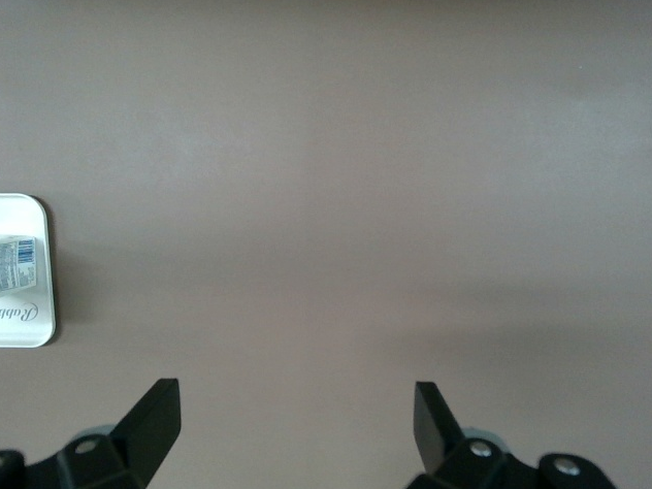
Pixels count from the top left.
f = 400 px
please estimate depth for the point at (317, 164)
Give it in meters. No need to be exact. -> 0.54
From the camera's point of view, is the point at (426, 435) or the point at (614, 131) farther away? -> point at (614, 131)
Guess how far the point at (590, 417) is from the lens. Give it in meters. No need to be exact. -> 0.57
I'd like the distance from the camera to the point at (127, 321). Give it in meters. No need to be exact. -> 0.57
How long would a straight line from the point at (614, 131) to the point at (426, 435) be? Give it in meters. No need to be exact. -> 0.56
